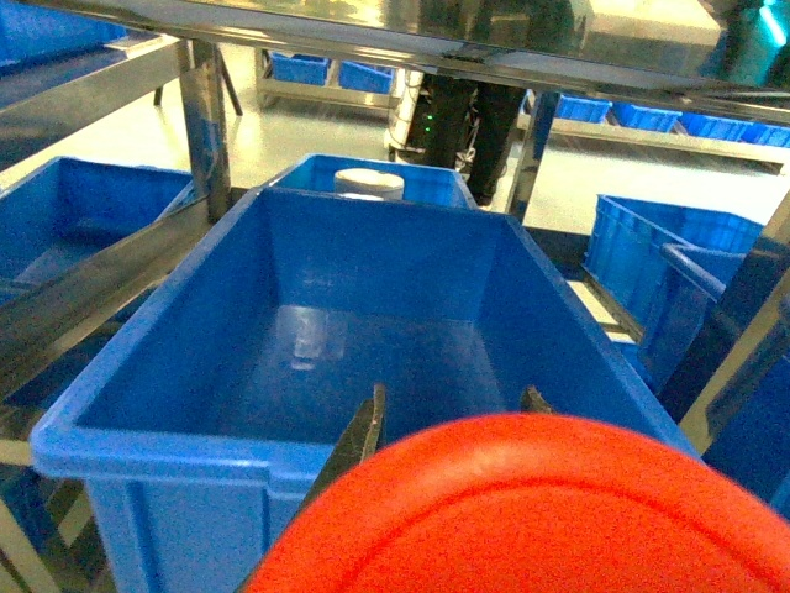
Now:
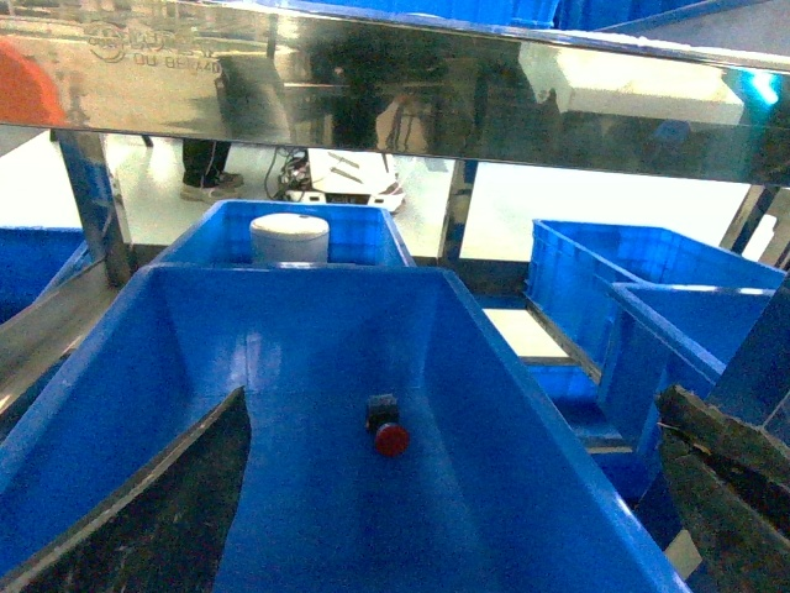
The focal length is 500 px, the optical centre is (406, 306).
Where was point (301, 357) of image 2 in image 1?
[374, 282]
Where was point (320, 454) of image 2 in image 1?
[383, 359]
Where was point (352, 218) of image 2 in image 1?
[425, 179]
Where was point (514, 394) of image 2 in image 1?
[557, 302]
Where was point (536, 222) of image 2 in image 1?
[601, 197]
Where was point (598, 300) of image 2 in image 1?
[651, 267]
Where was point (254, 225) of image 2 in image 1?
[338, 175]
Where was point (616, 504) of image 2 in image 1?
[630, 373]
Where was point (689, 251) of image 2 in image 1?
[755, 236]
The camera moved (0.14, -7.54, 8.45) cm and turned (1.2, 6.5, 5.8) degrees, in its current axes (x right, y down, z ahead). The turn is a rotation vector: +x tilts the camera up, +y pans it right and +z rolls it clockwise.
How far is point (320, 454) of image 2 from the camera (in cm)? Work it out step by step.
Match in image 1: (383, 359)
Lens distortion: small
Without the rotation = (383, 359) rotated by (-1.2, -6.5, -5.8) degrees = (332, 375)
Parallax in y = 375 - 454 = -79 px
Pixels from centre = 375 - 306 = 69 px
Depth = (focal length · move down - pixels from centre · move ahead) / parallax = (500 · (-7.54) - 69 · 8.45) / (-79) = (-3770 - 583.05) / (-79) = -4353.05 / (-79) = 55.1 cm
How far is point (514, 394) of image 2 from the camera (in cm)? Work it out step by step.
Match in image 1: (557, 302)
Lens distortion: small
Without the rotation = (557, 302) rotated by (-1.2, -6.5, -5.8) degrees = (496, 300)
Parallax in y = 300 - 394 = -94 px
Pixels from centre = 300 - 306 = -6 px
Depth = (focal length · move down - pixels from centre · move ahead) / parallax = (500 · (-7.54) - (-6) · 8.45) / (-94) = (-3770 - (-50.7)) / (-94) = -3719.3 / (-94) = 39.6 cm
